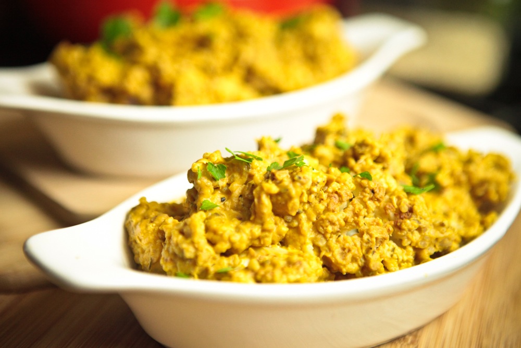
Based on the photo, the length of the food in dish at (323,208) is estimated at 5.7 in.
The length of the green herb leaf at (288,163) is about 0.6 in.
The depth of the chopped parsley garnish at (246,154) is 12.0 in.
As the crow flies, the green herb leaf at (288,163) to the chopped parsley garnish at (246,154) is 0.6 in.
